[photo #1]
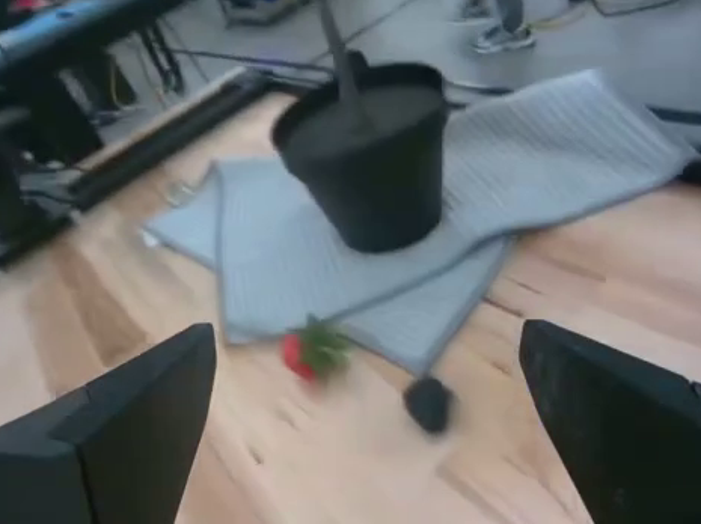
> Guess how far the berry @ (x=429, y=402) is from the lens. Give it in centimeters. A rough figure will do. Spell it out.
Twenty-four centimetres.
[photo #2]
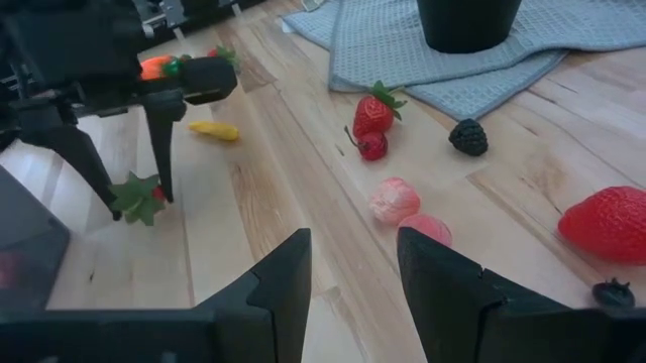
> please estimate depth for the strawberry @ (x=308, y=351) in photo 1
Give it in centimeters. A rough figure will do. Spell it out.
Twenty-eight centimetres.
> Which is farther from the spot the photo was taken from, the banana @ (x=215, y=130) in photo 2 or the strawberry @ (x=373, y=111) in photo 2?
The banana.
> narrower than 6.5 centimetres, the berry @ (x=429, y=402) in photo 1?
Yep.
